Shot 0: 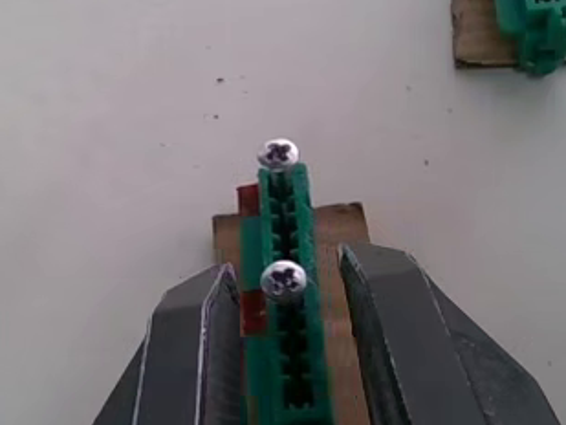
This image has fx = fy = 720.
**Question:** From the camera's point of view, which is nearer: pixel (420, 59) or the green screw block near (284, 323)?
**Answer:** the green screw block near (284, 323)

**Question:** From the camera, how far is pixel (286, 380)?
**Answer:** 99 millimetres

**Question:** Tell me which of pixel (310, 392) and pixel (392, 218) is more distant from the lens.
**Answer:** pixel (392, 218)

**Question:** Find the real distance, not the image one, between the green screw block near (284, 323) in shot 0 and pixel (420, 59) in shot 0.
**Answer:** 70 millimetres

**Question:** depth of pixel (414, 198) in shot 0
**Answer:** 132 millimetres

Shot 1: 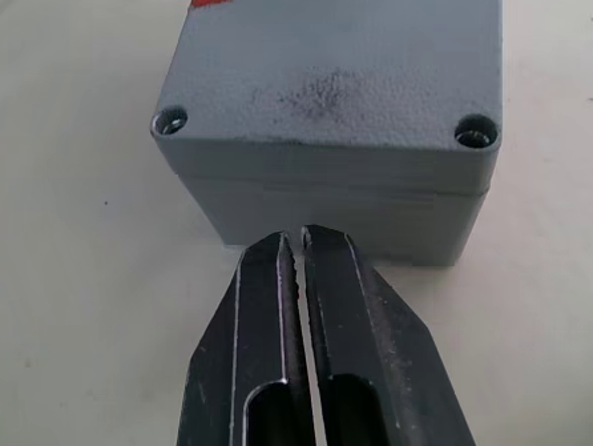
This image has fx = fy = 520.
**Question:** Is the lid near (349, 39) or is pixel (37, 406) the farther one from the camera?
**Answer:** pixel (37, 406)

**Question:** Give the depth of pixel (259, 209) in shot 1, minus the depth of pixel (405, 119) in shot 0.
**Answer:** -28 millimetres

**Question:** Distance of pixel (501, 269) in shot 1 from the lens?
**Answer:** 135 millimetres

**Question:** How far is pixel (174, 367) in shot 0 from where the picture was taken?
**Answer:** 73 millimetres

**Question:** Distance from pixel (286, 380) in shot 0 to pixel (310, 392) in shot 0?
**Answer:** 4 millimetres

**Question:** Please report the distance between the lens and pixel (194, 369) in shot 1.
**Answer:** 71 millimetres

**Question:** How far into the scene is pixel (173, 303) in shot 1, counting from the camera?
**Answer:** 141 millimetres

